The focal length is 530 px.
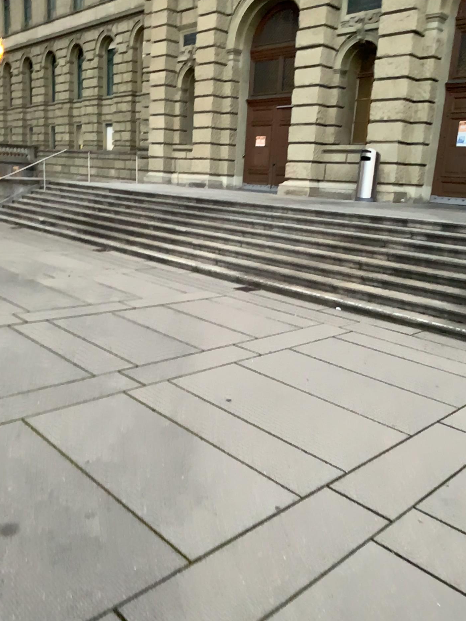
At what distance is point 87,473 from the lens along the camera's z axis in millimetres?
2820

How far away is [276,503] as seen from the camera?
2693 mm

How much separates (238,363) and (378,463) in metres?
1.85

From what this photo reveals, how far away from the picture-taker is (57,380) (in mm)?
4036

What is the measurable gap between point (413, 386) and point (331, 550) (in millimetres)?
2383

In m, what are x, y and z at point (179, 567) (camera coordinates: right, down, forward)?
(-0.22, 1.07, 2.20)

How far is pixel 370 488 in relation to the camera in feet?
9.45

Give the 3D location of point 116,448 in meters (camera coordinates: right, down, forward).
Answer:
(-0.68, 0.81, 3.10)

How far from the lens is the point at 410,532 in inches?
99.4

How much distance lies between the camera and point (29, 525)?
7.82 ft

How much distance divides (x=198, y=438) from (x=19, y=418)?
117 centimetres

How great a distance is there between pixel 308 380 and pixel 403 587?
2339 millimetres

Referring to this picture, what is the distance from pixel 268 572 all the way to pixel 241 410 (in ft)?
5.26

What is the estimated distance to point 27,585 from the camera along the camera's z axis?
2.04 metres

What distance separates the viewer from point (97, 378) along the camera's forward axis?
4143mm

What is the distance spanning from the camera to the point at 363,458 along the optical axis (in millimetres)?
3200

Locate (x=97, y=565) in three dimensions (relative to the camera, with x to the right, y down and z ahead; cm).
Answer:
(-56, 105, 217)

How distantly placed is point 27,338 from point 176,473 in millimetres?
2634
